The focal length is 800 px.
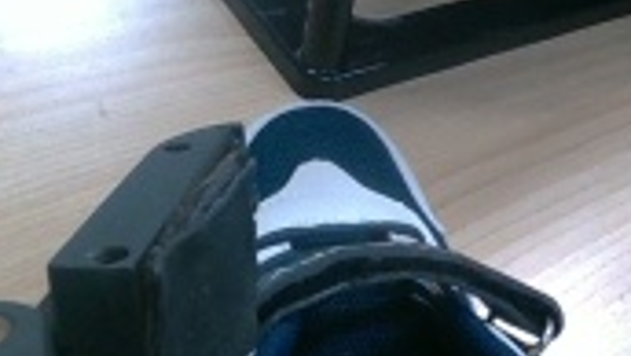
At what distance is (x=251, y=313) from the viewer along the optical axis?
10.4 cm

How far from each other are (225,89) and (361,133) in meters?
0.091

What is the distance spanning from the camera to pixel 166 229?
0.081 metres

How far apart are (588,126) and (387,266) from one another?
215 millimetres

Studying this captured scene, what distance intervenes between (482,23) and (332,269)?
0.236 meters

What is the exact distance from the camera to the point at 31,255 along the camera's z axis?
25.9cm

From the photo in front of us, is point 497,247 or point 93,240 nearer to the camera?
point 93,240

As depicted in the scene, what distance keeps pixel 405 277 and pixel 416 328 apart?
2.6 cm

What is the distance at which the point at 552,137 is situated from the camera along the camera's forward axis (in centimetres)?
32.7

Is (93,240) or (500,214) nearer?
(93,240)

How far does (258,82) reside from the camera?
32.7 cm

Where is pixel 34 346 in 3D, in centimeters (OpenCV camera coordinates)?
(-2.4, 1.5, 7.2)

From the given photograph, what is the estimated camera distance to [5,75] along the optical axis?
0.311 m

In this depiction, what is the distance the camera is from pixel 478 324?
152 millimetres

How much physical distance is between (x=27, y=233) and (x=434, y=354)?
0.149 meters

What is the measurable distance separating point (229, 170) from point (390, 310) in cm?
8.4

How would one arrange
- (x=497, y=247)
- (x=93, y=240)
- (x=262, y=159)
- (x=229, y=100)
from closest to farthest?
(x=93, y=240) < (x=262, y=159) < (x=497, y=247) < (x=229, y=100)

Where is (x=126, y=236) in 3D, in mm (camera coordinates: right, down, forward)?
(-18, 6, 79)

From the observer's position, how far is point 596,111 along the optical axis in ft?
1.123

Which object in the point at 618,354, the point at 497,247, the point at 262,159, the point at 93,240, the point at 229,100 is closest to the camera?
the point at 93,240

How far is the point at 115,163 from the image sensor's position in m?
0.288

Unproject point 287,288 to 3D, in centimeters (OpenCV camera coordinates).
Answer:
(-0.4, 2.0, 14.9)
